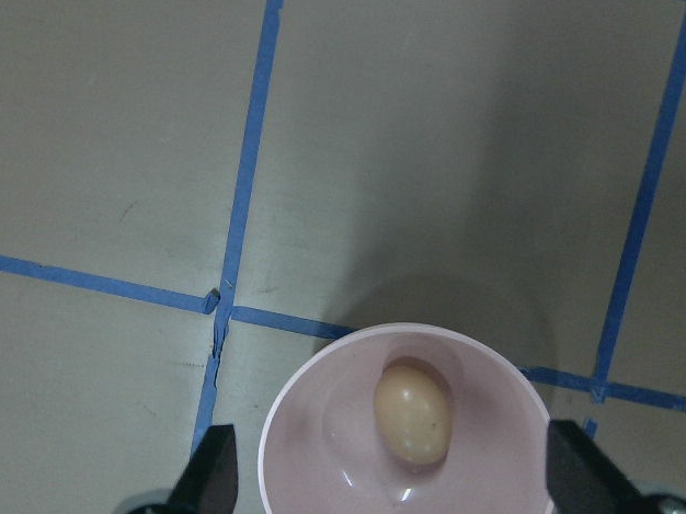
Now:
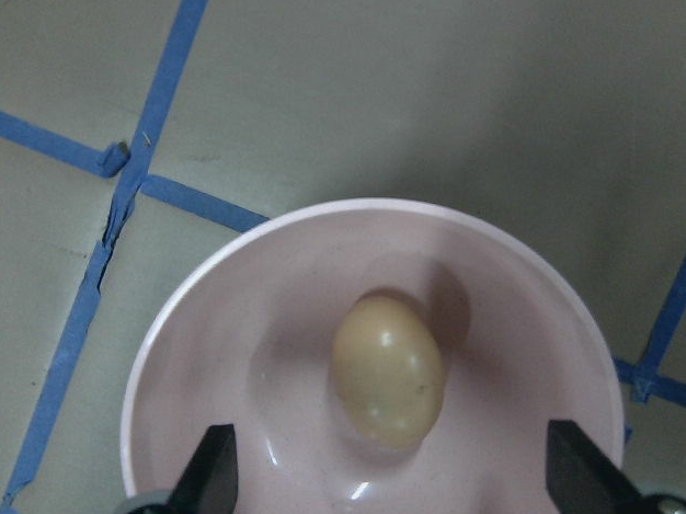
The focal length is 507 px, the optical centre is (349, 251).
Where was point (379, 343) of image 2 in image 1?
[403, 399]
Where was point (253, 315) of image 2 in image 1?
[319, 390]
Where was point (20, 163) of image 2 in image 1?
[151, 314]
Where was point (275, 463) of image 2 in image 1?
[350, 483]
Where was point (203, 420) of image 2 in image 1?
[301, 464]
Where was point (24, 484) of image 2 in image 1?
out of view
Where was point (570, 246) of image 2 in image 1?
[526, 304]
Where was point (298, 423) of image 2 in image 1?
[361, 454]
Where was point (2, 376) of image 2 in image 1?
[163, 452]
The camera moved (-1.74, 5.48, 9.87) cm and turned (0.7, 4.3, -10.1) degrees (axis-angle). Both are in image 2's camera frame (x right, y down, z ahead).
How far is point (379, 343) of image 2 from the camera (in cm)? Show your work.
In image 1: (403, 399)
Lens distortion: small
With the camera's turn undone = (403, 399) rotated by (-0.7, -4.3, 10.1) degrees = (338, 409)
Shift in y = 409 − 343 = 66 px
Pixels from centre = 409 − 251 = 158 px
Depth = (focal length × move down − pixels from centre × move ahead) ÷ shift = (507 × 5.48 − 158 × 9.87) ÷ 66 = (2778.36 − 1559.46) ÷ 66 = 1218.9 ÷ 66 = 18.5 cm
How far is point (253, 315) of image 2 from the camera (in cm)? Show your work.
In image 1: (319, 390)
Lens distortion: small
With the camera's turn undone = (319, 390) rotated by (-0.7, -4.3, 10.1) degrees = (256, 387)
Shift in y = 387 − 315 = 72 px
Pixels from centre = 387 − 251 = 136 px
Depth = (focal length × move down − pixels from centre × move ahead) ÷ shift = (507 × 5.48 − 136 × 9.87) ÷ 72 = (2778.36 − 1342.32) ÷ 72 = 1436.04 ÷ 72 = 19.9 cm
